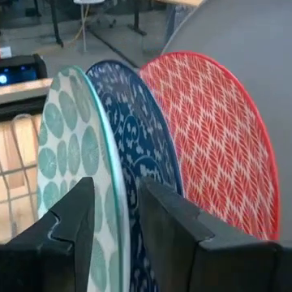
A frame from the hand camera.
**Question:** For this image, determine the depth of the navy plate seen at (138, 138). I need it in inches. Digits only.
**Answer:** 5.2

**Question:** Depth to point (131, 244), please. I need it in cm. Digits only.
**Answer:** 11.1

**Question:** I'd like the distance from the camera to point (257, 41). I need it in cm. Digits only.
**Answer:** 22.8

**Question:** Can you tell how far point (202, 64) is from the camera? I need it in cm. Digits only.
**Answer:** 18.6

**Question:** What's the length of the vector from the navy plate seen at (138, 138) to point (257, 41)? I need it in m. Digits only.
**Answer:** 0.155

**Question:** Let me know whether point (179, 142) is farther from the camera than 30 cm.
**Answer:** No

